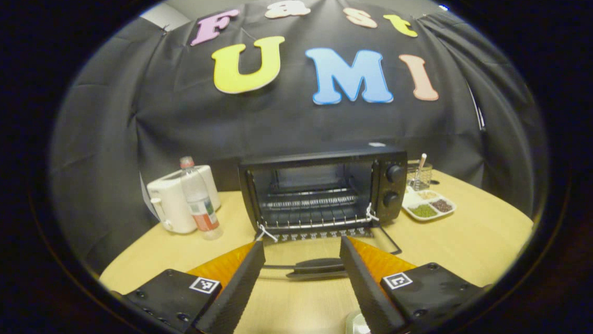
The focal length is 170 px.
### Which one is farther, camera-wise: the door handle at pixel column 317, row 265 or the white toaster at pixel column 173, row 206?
the white toaster

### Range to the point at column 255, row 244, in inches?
5.2 in

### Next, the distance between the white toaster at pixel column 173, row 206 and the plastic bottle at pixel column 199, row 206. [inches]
4.1 in

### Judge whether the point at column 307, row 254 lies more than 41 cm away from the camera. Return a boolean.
false

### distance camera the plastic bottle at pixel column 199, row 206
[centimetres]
33.6 cm

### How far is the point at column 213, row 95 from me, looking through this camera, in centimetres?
59.8 cm

